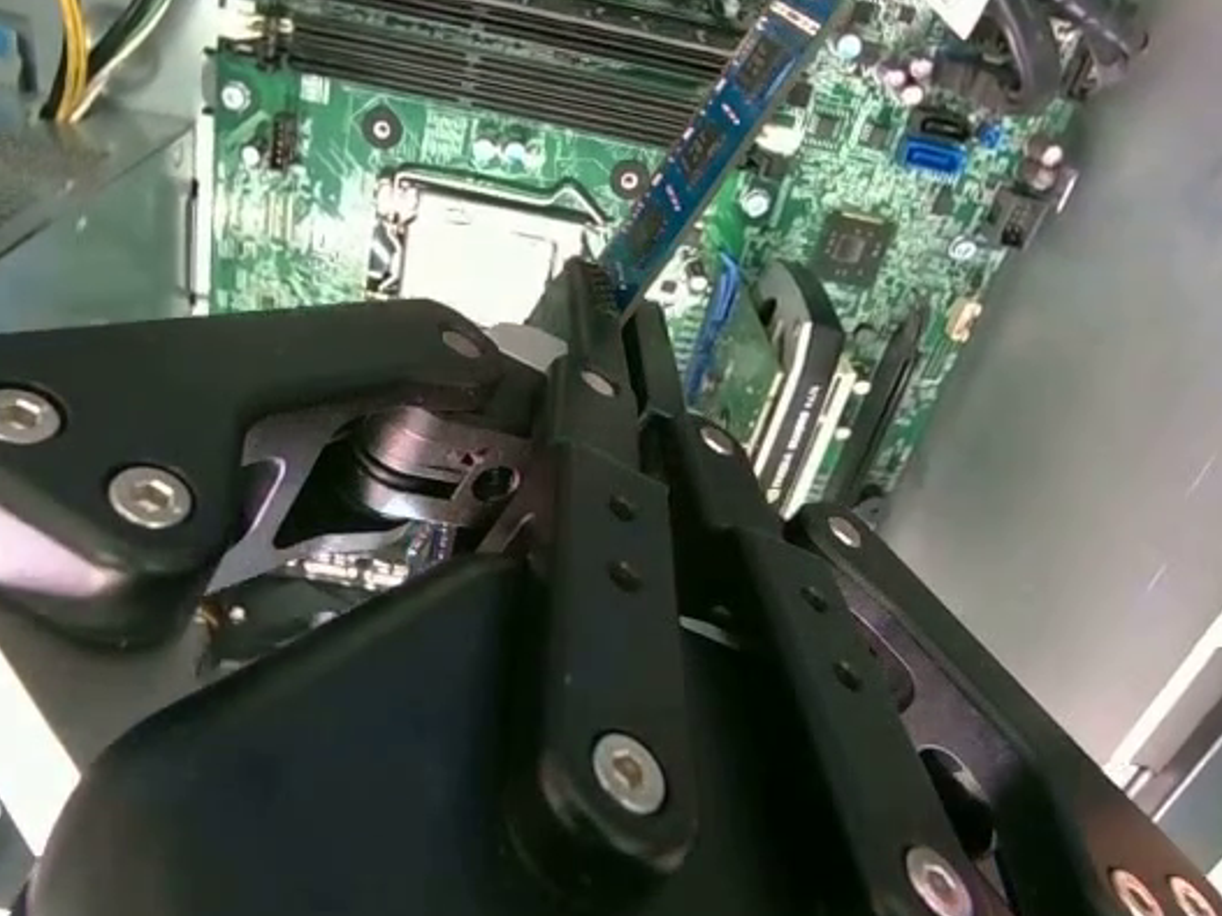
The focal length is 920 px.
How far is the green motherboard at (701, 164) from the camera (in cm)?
27.1
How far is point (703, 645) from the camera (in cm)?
9.5
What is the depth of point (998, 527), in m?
0.27
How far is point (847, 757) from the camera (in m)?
0.07
